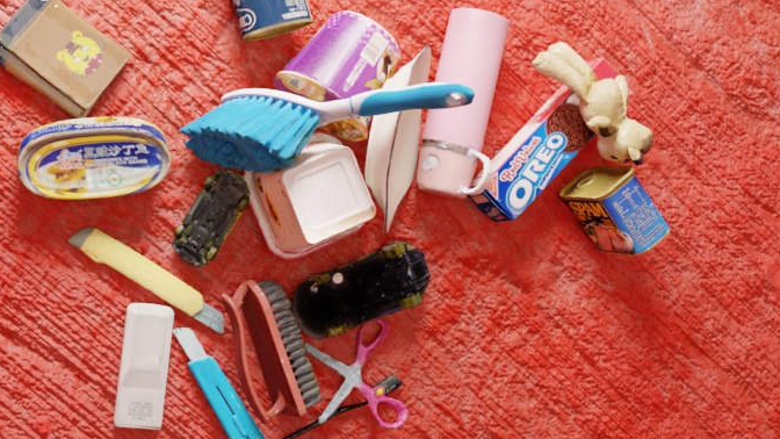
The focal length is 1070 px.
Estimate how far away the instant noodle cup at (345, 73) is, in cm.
109.5
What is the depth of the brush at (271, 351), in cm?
109.1
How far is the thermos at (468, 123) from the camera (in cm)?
113.5
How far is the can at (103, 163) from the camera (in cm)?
104.7
